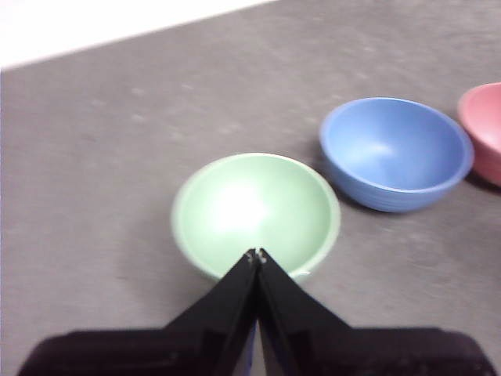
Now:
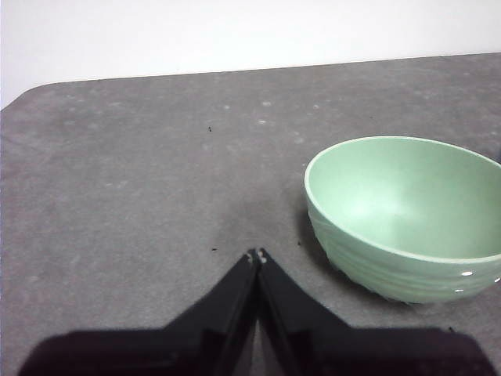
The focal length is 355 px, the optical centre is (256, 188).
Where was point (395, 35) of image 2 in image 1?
out of view
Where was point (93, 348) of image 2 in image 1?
on the gripper
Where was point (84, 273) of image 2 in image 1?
[11, 331]
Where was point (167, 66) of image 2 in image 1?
[23, 55]
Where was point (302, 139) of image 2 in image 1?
[179, 136]
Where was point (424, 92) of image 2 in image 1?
[284, 54]
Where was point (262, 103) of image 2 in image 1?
[136, 93]
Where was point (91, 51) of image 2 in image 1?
out of view
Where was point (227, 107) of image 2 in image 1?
[101, 105]
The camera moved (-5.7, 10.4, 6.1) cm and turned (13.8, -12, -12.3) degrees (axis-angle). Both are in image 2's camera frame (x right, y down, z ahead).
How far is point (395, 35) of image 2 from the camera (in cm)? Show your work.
In image 1: out of view, so can't triangulate
Depth by eye ≈ 75.7 cm
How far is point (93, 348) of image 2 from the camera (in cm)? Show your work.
In image 1: it moves with the camera, so can't triangulate
Depth by eye ≈ 5.4 cm
